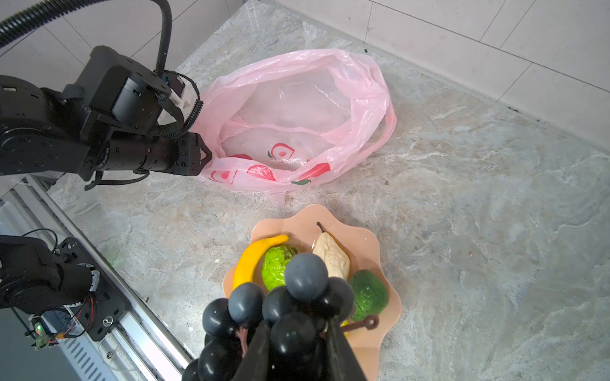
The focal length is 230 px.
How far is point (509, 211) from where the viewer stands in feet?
1.34

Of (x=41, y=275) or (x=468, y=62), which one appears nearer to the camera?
(x=41, y=275)

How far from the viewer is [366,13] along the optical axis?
56.3cm

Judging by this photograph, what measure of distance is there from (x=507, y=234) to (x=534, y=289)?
8.4 centimetres

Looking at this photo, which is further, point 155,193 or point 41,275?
point 155,193

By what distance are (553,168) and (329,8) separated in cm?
59.4

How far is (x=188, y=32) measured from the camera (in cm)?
67.9

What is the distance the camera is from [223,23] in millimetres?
693

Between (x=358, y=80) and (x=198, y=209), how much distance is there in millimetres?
374

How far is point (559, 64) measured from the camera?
41.8cm

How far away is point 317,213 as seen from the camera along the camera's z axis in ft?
1.22

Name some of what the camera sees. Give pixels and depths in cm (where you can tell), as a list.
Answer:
- bowl (378, 336): 30.4 cm
- plastic bag (302, 74)

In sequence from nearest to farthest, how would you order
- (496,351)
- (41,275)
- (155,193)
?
(41,275), (496,351), (155,193)

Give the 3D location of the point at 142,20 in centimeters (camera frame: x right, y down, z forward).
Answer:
(-40.6, -39.5, 57.4)

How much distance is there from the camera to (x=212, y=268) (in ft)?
1.33

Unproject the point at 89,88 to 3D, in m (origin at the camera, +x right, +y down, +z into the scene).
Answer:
(-0.225, -0.099, 0.236)

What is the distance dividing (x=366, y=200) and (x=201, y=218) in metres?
0.33

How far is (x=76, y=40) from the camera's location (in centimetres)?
48.9
